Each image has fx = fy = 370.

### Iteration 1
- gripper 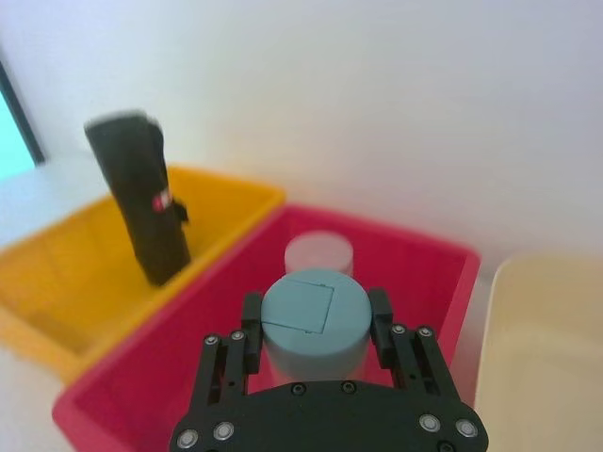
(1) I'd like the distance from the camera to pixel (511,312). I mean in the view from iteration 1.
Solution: About 28.7 cm

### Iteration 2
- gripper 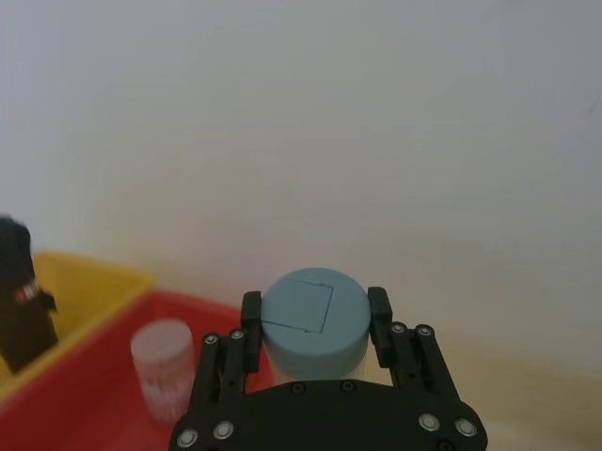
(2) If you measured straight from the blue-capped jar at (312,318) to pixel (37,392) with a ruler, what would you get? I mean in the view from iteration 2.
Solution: About 26.6 cm
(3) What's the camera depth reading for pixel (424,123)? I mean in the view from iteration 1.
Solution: About 31.2 cm
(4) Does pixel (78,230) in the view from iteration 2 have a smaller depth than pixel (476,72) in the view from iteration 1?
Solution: No
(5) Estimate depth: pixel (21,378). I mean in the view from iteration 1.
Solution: About 28.7 cm
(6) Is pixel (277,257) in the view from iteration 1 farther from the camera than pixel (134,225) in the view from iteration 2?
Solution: No
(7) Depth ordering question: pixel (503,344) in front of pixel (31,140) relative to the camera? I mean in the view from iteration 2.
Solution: Yes
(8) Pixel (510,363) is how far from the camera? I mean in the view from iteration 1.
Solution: About 27.4 cm
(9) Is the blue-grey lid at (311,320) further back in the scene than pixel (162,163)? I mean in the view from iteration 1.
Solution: No
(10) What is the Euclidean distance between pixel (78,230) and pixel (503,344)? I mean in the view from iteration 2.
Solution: About 53.5 cm
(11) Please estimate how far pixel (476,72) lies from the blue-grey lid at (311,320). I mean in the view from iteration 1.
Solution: About 23.1 cm
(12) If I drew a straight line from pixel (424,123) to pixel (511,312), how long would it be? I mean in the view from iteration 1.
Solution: About 16.7 cm
